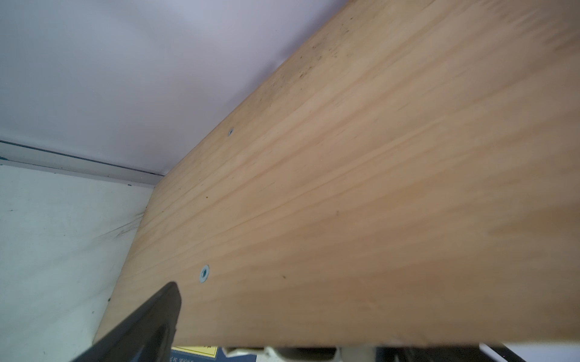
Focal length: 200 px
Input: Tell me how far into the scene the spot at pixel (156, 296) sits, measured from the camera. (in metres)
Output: The camera is 0.080 metres from the spot at pixel (156, 296).
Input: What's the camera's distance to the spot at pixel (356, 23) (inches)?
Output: About 5.4 inches from the camera.
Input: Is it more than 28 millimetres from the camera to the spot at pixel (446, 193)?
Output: yes
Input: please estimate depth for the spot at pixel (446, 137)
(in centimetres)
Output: About 7.2 centimetres.
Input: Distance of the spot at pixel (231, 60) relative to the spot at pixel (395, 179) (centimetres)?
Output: ~20.4 centimetres
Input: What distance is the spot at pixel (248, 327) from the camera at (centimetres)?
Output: Looks like 9.5 centimetres.
